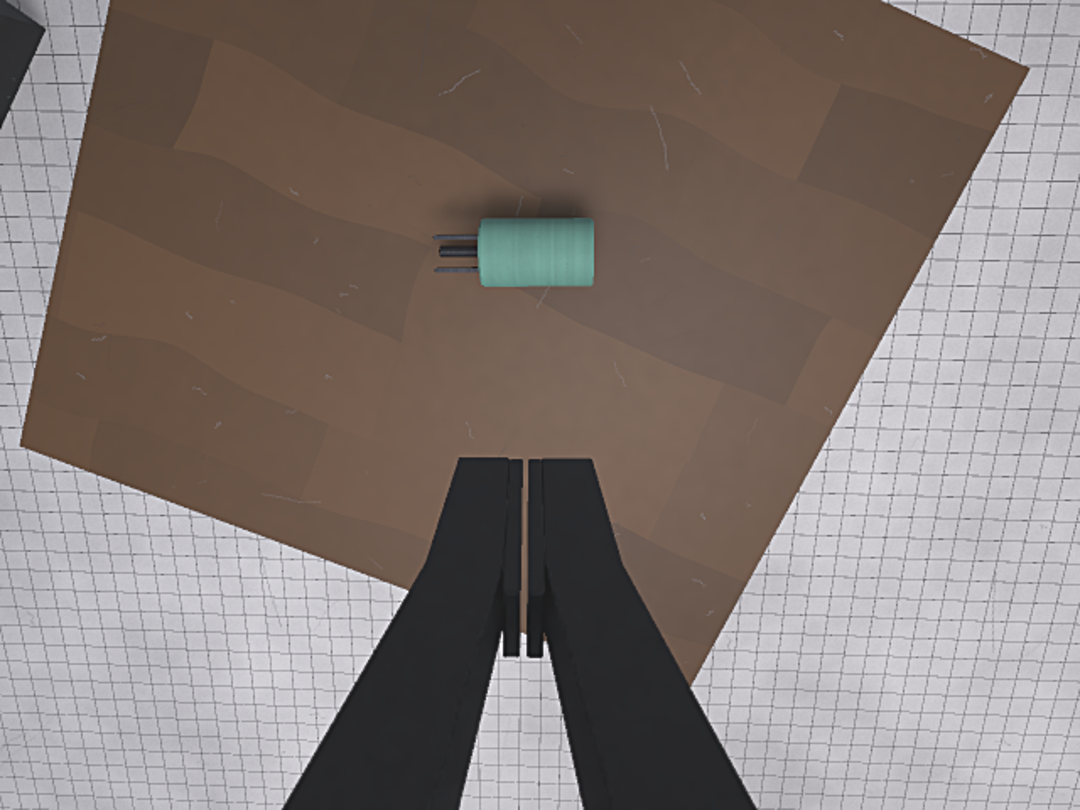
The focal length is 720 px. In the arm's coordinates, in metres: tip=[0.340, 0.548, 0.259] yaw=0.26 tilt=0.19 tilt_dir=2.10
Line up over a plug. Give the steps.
Plug: at (529, 252)
Going straight down, the gripper lands at: (550, 312)
Gap right in the image ≈ -0.008 m
Gap up in the image ≈ 0.028 m
Image right, in the arm's axes = (cos(yaw), sin(yaw)) = (cos(0.26), sin(0.26)) = (0.966, 0.257)
Image up, in the arm's axes = (-sin(yaw), cos(yaw)) = (-0.257, 0.966)
Move = gap right * image right + gap up * image up = -0.008 * (0.966, 0.257) + 0.028 * (-0.257, 0.966) = (-0.015, 0.025) m
New position = tip + move = (0.340, 0.548) + (-0.015, 0.025) = (0.325, 0.573) m
Length of the move = sqrt((-0.015)^2 + 0.025^2) = 0.029 m
Lined up before moving (within 0.02 m)? 0.029 >= 0.02, so no
